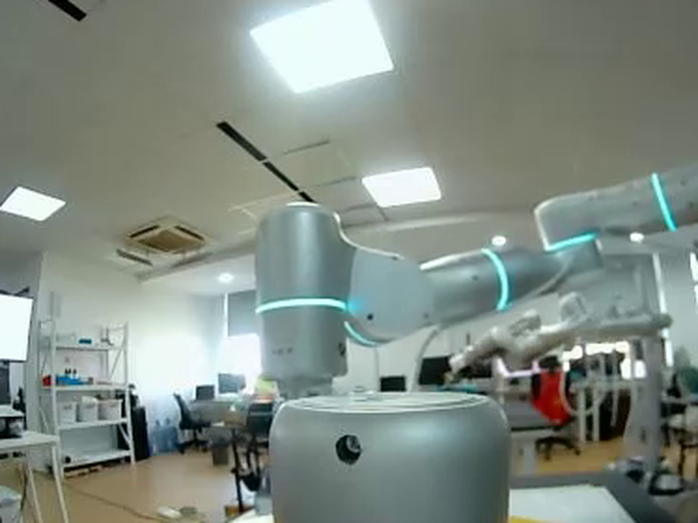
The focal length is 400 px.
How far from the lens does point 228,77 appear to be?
2.075m

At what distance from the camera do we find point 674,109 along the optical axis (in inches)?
75.93

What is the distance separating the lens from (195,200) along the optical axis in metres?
3.473

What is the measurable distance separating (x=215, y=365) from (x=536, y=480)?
5.816m

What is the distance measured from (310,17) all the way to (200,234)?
3100mm

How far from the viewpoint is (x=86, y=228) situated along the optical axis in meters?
3.569

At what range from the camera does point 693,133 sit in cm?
207.9

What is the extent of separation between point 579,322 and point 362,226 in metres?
2.977

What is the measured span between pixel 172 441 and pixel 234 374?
1.343m

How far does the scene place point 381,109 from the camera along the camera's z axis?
2.472 metres

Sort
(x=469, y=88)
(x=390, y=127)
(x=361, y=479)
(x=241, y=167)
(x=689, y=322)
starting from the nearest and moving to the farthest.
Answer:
(x=361, y=479) → (x=469, y=88) → (x=390, y=127) → (x=241, y=167) → (x=689, y=322)

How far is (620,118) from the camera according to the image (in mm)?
2210

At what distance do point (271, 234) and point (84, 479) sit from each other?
4252mm

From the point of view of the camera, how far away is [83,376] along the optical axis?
12.956ft

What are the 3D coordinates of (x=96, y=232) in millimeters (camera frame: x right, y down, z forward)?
(-2773, -473, 3721)

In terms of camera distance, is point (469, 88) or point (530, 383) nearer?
point (469, 88)

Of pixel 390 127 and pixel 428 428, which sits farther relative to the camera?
pixel 390 127

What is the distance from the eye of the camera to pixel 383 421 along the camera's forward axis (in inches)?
2.52

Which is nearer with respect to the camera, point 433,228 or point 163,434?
point 433,228

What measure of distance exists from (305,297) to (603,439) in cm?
480.0

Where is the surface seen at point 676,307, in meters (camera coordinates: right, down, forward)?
(4.039, 0.334, 3.682)

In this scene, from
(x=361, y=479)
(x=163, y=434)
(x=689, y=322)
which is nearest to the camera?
(x=361, y=479)

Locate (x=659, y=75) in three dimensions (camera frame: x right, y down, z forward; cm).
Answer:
(180.1, -131.1, 169.9)
